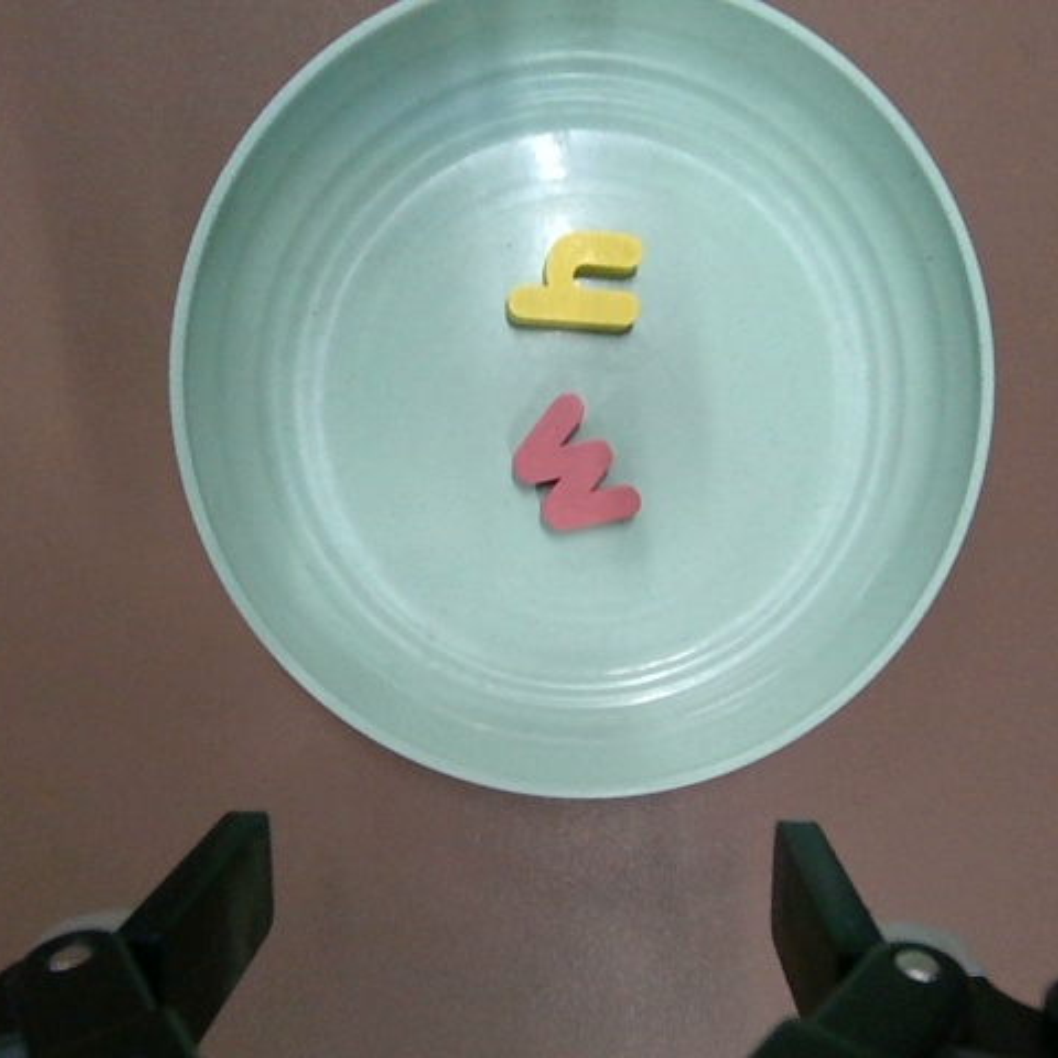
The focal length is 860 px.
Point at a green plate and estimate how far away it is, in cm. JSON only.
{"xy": [794, 397], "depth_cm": 23.1}
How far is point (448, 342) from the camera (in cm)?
22.1
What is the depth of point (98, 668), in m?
0.23
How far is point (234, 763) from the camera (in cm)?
23.1
